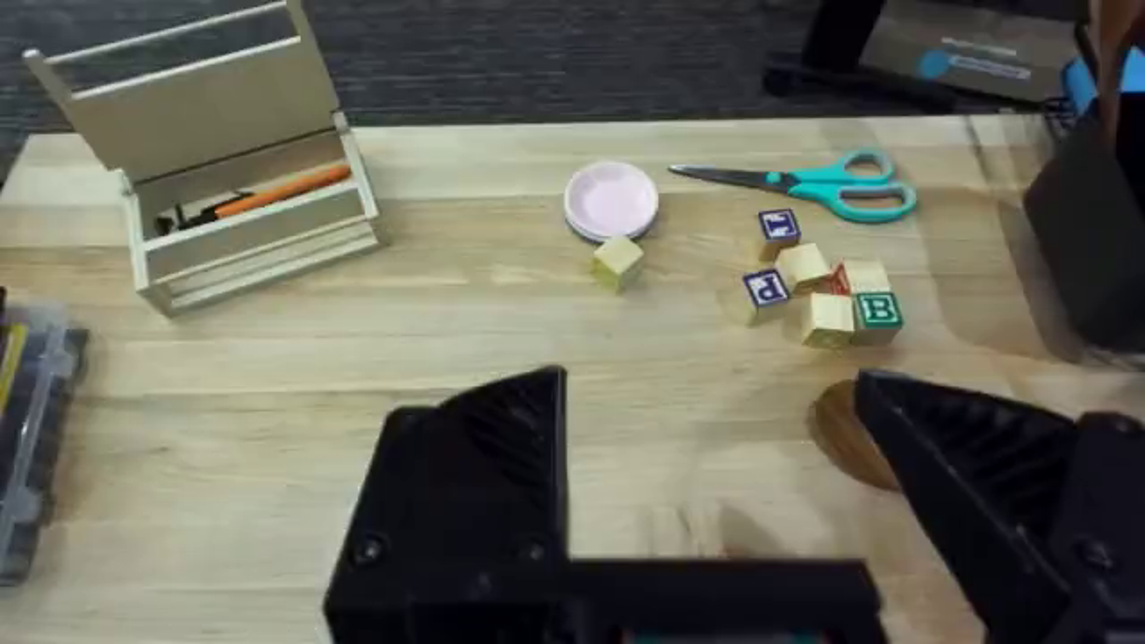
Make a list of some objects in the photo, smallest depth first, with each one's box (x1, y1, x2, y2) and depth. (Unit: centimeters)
1. black container: [1023, 97, 1145, 352]; 44.8 cm
2. round wooden coaster: [809, 379, 900, 492]; 44.9 cm
3. wooden letter block: [802, 293, 855, 349]; 48.1 cm
4. wooden letter block: [852, 292, 903, 345]; 48.3 cm
5. wooden letter block: [719, 268, 791, 326]; 49.3 cm
6. wooden letter block: [827, 259, 891, 295]; 50.0 cm
7. wooden letter block: [775, 243, 830, 295]; 50.5 cm
8. wooden letter block: [590, 236, 644, 293]; 51.0 cm
9. wooden letter block: [755, 209, 802, 263]; 52.3 cm
10. wooden box: [25, 0, 381, 315]; 53.2 cm
11. teal scissors: [669, 150, 918, 224]; 56.8 cm
12. pink bowl: [564, 161, 658, 242]; 57.2 cm
13. orange pen: [215, 165, 351, 218]; 57.7 cm

